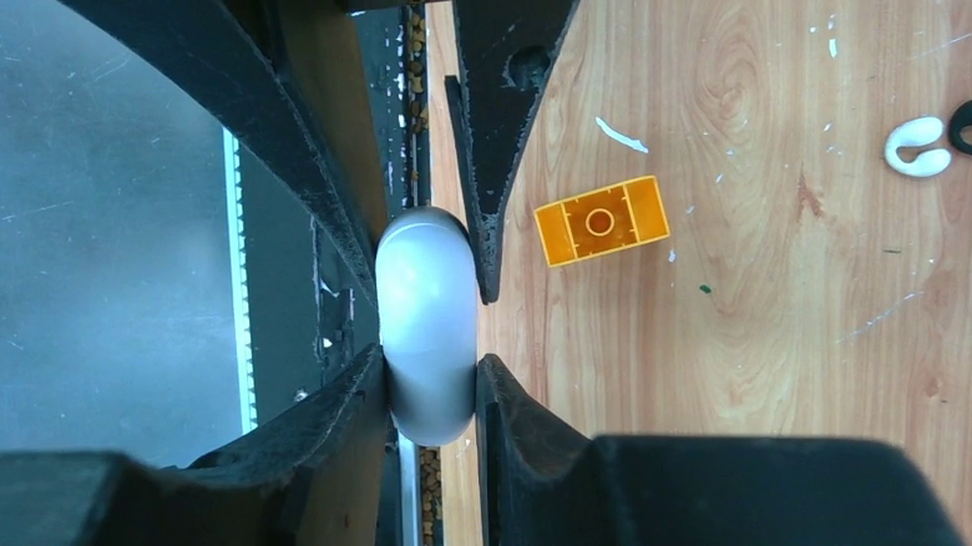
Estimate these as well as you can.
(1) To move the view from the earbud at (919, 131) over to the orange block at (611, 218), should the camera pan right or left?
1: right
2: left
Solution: 2
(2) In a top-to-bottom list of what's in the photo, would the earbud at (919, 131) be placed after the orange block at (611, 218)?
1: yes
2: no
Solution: 2
